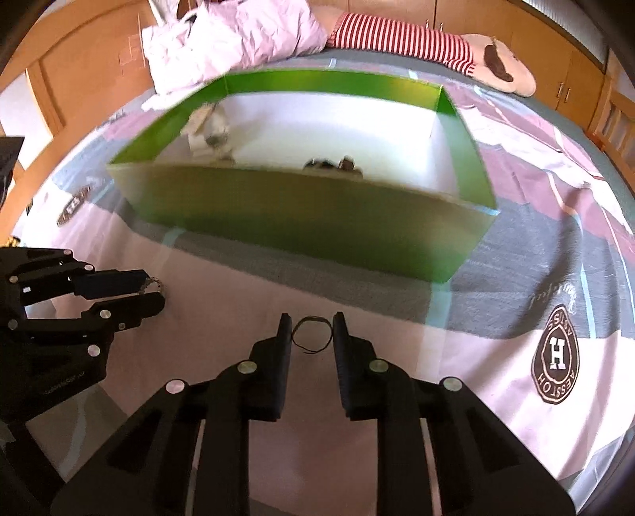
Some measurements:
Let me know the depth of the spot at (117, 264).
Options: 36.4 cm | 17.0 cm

17.0 cm

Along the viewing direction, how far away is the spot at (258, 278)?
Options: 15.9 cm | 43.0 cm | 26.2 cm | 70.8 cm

15.9 cm

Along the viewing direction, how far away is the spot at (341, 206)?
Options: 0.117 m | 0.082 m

0.117 m

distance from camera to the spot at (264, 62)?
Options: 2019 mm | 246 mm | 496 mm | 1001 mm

496 mm

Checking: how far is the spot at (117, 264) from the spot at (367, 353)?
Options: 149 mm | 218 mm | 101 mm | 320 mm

218 mm

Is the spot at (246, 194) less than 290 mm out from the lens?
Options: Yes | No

Yes

